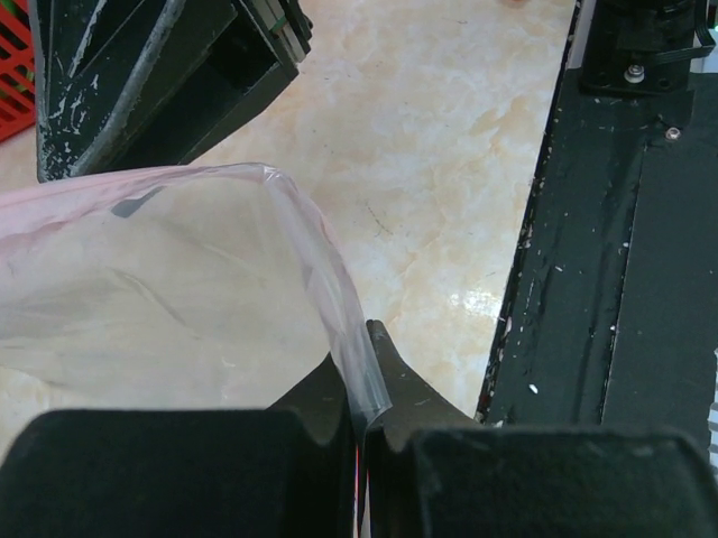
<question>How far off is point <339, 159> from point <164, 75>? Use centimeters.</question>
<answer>23.8</answer>
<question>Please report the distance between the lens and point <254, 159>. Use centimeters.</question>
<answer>38.8</answer>
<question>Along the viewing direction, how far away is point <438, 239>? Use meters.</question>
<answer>0.333</answer>
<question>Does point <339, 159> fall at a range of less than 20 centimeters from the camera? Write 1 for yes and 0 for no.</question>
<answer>0</answer>
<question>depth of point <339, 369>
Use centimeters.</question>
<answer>10.4</answer>
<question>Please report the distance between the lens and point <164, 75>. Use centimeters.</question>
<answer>14.0</answer>
